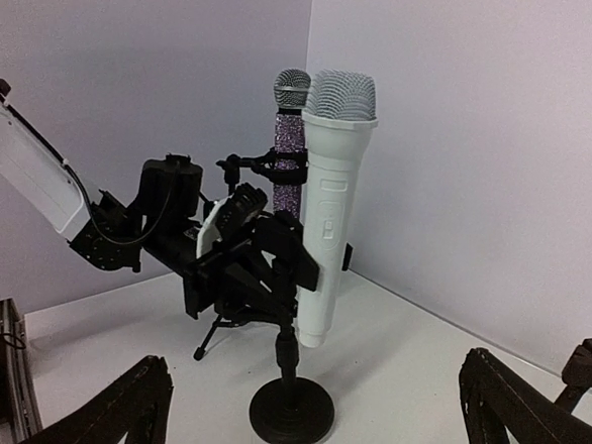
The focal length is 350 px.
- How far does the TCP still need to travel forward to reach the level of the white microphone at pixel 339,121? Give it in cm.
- Looks like 14.5 cm.
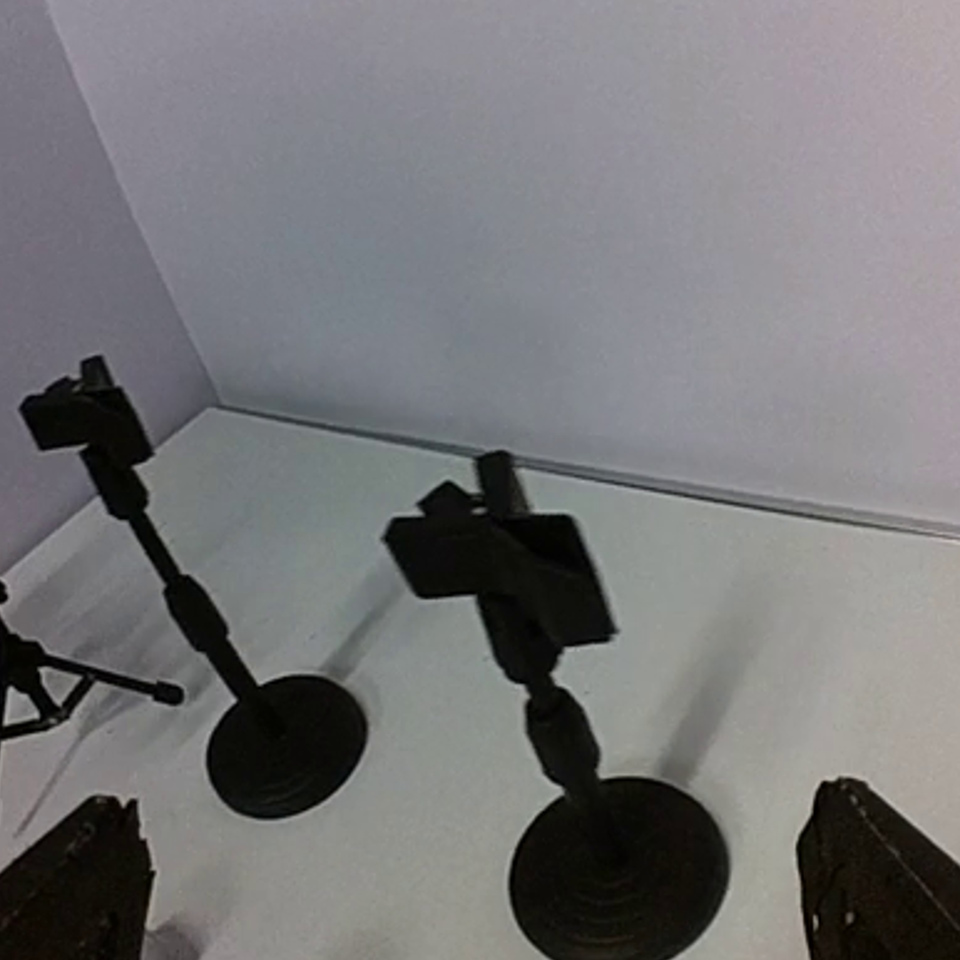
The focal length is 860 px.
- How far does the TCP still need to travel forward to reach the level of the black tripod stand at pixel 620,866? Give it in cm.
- Looks like 17.4 cm.
